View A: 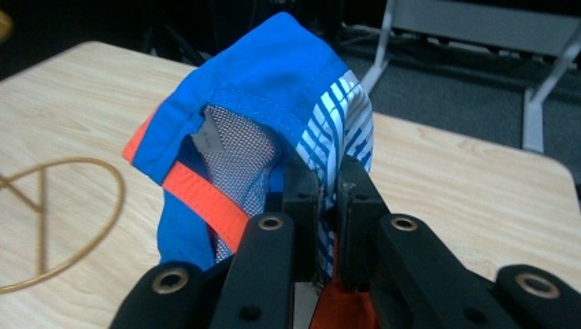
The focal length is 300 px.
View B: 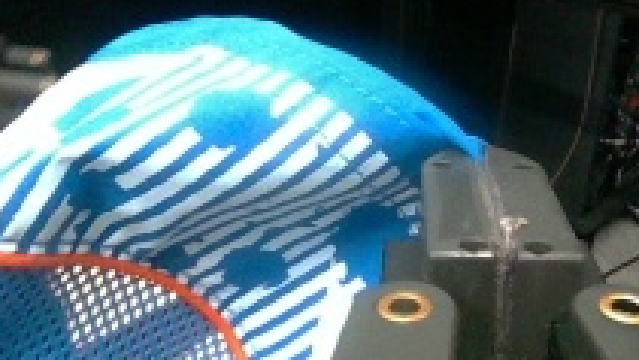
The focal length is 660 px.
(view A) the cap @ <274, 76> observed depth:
96mm
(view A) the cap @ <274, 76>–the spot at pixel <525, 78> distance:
2022mm
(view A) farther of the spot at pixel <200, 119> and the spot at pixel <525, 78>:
The spot at pixel <525, 78>
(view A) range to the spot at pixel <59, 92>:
464mm
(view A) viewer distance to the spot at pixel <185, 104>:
97mm
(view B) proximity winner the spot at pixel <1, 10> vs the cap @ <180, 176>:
The cap @ <180, 176>
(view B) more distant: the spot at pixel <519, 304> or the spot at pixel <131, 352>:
The spot at pixel <131, 352>
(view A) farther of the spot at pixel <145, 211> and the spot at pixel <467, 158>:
The spot at pixel <467, 158>
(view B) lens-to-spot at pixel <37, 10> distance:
1203mm
